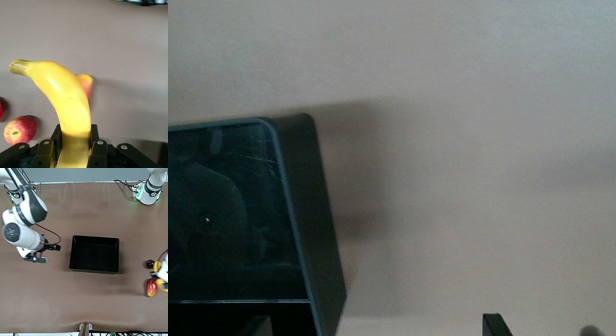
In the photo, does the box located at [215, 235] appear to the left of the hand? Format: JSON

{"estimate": true}

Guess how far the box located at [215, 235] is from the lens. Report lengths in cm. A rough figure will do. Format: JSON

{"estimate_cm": 39}

